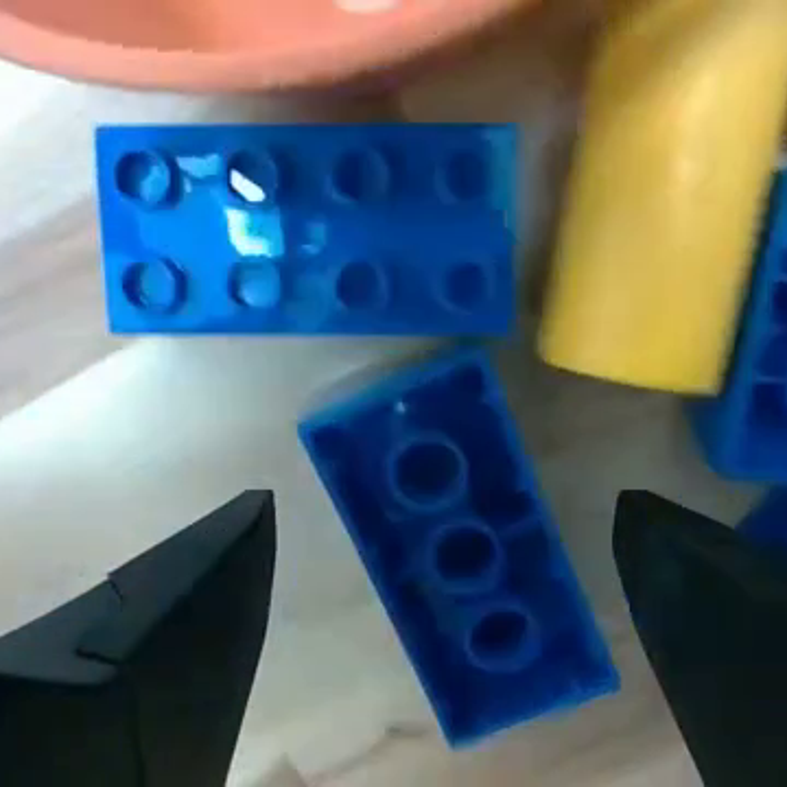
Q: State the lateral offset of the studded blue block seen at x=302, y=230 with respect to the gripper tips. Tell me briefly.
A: Around 21 millimeters to the left.
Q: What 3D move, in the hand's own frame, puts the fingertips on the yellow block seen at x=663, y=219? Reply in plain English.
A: 30 millimeters to the right, 45 millimeters up and 4 millimeters forward from the fingertips.
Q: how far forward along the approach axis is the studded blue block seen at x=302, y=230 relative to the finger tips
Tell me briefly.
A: I'd say 10 millimeters.
